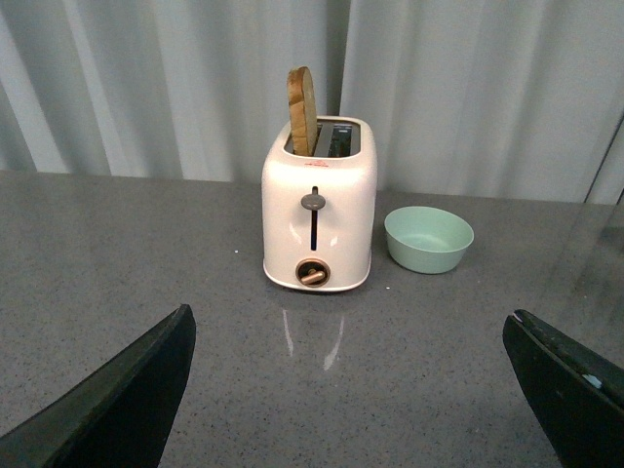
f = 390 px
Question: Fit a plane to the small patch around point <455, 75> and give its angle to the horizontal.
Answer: 87°

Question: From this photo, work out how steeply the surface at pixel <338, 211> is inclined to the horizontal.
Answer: 89°

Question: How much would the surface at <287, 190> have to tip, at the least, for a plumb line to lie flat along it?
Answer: 11°

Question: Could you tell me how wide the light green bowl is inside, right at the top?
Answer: 113 millimeters

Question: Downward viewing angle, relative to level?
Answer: 31°

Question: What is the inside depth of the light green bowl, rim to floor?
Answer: 42 millimeters

